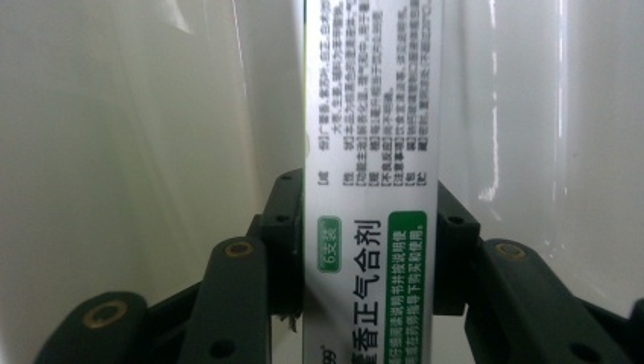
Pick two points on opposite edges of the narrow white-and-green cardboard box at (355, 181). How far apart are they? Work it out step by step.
Real span ≈ 2.8 cm
Edge pixels: (306, 181), (436, 182)
Apparent span = √((436 − 306)² + (182 − 181)²) = 130 px
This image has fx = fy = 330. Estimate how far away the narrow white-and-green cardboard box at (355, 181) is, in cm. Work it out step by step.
Distance from the camera = focal length × real span ÷ apparent span = 330 × 2.8 ÷ 130 = 7.1 cm
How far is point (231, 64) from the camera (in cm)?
16.9
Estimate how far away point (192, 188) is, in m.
0.19
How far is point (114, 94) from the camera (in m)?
0.18
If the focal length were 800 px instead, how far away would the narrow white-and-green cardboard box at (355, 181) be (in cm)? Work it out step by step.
Distance from the camera = focal length × real span ÷ apparent span = 800 × 2.8 ÷ 130 = 17.2 cm
